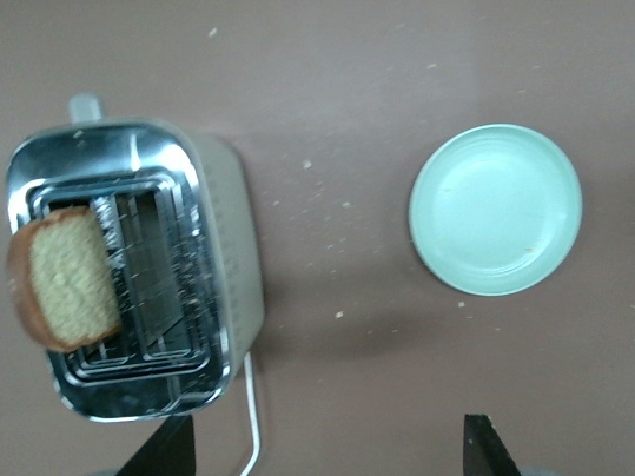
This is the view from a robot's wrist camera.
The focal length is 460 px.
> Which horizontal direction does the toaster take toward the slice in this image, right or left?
left
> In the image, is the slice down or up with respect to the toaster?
down
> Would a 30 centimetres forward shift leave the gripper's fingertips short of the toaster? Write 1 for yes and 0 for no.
0
